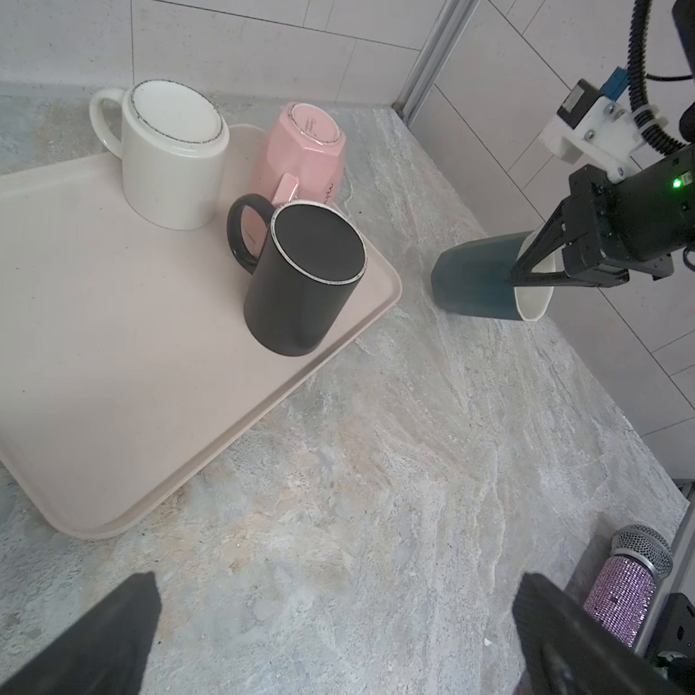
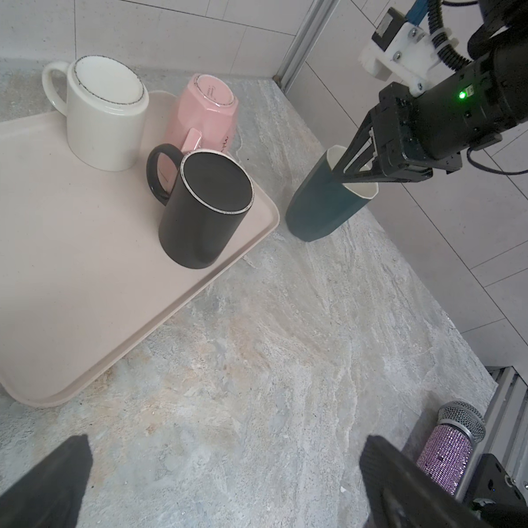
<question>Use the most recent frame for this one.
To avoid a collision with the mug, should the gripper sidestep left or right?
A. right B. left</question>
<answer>A</answer>
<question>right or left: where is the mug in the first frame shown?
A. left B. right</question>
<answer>A</answer>
